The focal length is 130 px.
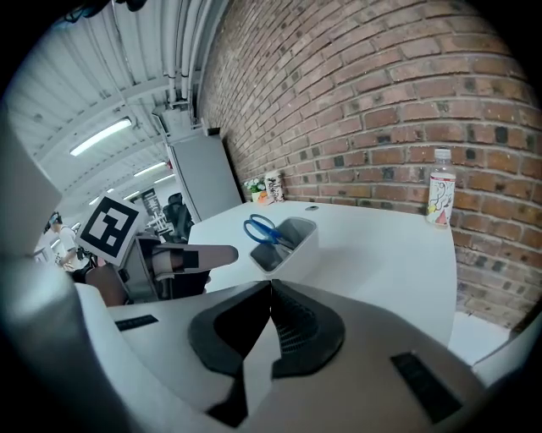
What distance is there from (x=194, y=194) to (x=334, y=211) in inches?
48.24

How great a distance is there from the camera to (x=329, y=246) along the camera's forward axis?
0.922 feet

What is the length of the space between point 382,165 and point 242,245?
1.724ft

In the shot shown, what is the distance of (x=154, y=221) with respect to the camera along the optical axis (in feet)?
14.54

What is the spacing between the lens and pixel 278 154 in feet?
2.30

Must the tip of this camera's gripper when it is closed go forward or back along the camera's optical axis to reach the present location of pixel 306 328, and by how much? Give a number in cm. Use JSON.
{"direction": "back", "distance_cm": 4.8}

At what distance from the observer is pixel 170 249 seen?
4.76 inches

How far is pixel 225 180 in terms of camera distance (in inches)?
50.92

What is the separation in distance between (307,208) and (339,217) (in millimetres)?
174

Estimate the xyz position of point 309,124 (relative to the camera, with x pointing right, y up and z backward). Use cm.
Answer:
(16.2, 39.0, -45.6)

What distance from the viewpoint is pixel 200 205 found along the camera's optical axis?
118.6cm

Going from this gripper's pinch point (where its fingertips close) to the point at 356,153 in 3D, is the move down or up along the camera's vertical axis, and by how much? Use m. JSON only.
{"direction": "up", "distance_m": 0.273}

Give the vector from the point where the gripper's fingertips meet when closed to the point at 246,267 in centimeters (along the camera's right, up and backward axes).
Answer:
(-5.5, -7.3, -19.7)

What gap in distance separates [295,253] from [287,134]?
61.5 cm

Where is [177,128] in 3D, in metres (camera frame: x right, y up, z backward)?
(-2.063, 1.956, -2.112)

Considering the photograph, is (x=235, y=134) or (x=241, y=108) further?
(x=235, y=134)

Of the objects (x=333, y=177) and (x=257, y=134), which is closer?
(x=333, y=177)

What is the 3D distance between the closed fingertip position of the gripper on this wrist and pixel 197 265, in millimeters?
87

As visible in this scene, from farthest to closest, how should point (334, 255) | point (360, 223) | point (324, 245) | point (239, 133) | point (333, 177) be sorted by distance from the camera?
1. point (239, 133)
2. point (333, 177)
3. point (360, 223)
4. point (324, 245)
5. point (334, 255)

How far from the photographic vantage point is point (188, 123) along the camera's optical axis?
6.830 ft

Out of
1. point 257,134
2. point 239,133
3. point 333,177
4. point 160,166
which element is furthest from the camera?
point 160,166

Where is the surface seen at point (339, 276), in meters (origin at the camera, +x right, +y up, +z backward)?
(0.120, -0.104, -0.199)

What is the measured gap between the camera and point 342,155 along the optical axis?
411 millimetres

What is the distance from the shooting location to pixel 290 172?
689mm

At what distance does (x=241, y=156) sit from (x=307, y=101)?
82.8 cm

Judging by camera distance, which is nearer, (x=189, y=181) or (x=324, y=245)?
(x=324, y=245)

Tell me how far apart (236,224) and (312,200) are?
411mm
